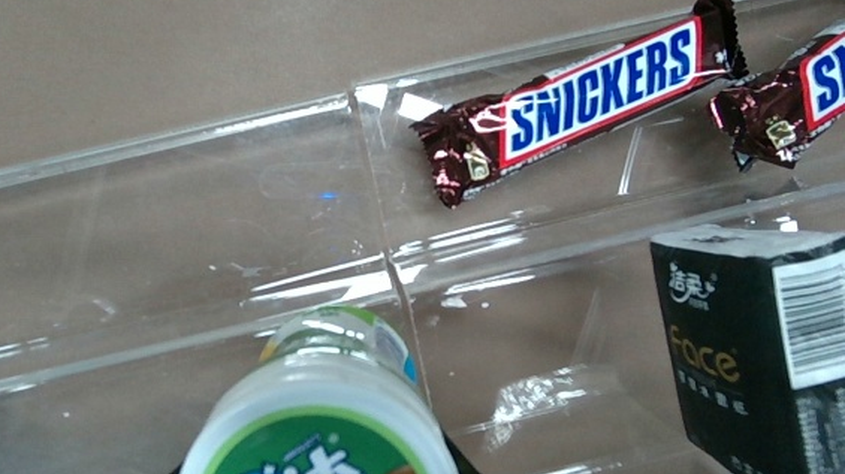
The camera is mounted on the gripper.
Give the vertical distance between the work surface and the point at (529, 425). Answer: Its height is 0.000 m.
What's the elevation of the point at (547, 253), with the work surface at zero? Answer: Its height is 0.000 m.
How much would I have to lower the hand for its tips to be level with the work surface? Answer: I'd estimate 0.127 m.
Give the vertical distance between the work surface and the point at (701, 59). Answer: Its height is 0.049 m.
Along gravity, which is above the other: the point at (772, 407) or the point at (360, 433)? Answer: The point at (360, 433) is higher.
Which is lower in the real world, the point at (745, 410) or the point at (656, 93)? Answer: The point at (656, 93) is lower.
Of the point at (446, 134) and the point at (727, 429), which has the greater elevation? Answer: It's the point at (727, 429).
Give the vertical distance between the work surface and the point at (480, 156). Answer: It's 0.042 m up.
